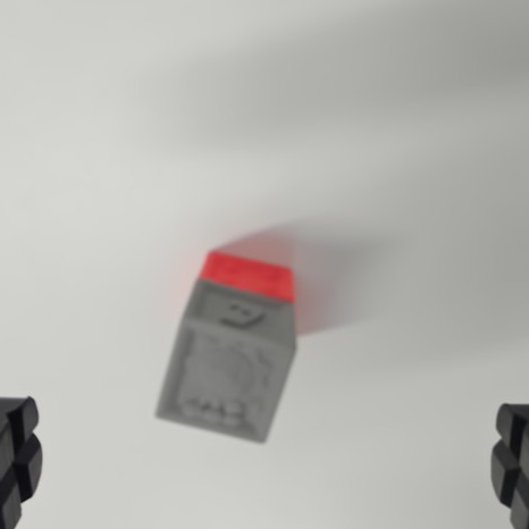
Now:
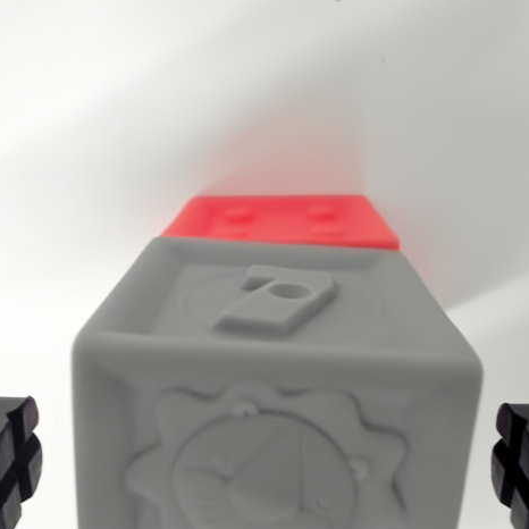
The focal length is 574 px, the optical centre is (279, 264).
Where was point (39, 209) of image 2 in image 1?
[133, 239]
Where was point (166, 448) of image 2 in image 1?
[199, 354]
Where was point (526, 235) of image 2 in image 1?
[363, 304]
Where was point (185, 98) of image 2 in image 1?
[218, 206]
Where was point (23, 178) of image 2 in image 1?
[130, 223]
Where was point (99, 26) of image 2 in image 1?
[186, 166]
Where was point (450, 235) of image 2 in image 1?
[328, 296]
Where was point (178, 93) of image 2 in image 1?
[215, 203]
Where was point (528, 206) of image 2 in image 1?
[366, 291]
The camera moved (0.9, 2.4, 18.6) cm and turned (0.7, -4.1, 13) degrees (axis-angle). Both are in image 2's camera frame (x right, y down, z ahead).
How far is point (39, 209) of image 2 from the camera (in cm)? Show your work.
Match in image 1: (133, 239)
Lens distortion: small
Corrected for the turn = (133, 239) rotated by (-0.7, 4.1, -13) degrees = (175, 275)
Parallax in x = 175 - 39 = 136 px
Pixels from centre = 175 - 279 = -104 px
Depth = (focal length × move right - pixels from centre × move ahead) / parallax = (574 × 0.9 - (-104) × 18.6) / 136 = (516.6 - (-1934.4)) / 136 = 2451 / 136 = 18.0 cm
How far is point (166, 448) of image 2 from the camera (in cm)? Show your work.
Match in image 1: (199, 354)
Lens distortion: small
Corrected for the turn = (199, 354) rotated by (-0.7, 4.1, -13) degrees = (263, 372)
Parallax in x = 263 - 166 = 97 px
Pixels from centre = 263 - 279 = -16 px
Depth = (focal length × move right - pixels from centre × move ahead) / parallax = (574 × 0.9 - (-16) × 18.6) / 97 = (516.6 - (-297.6)) / 97 = 814.2 / 97 = 8.4 cm
